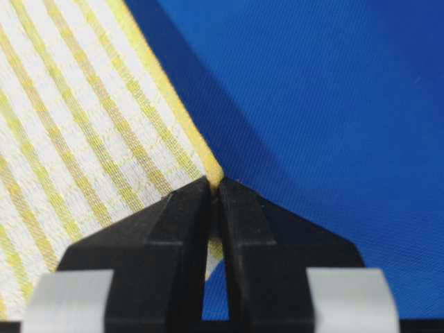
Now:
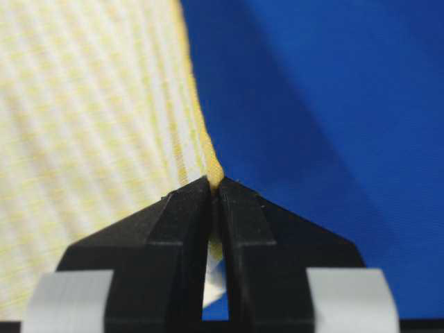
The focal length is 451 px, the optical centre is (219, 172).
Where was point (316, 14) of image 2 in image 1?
out of view
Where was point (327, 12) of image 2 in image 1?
out of view
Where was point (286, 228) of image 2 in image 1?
on the gripper
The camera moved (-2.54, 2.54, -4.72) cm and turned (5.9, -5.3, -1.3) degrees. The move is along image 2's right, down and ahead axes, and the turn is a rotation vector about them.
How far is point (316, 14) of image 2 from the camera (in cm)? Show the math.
Match in image 1: out of view, so can't triangulate
Estimated depth ≈ 27.5 cm
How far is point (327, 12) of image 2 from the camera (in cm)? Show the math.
Match in image 1: out of view, so can't triangulate
Estimated depth ≈ 27.4 cm
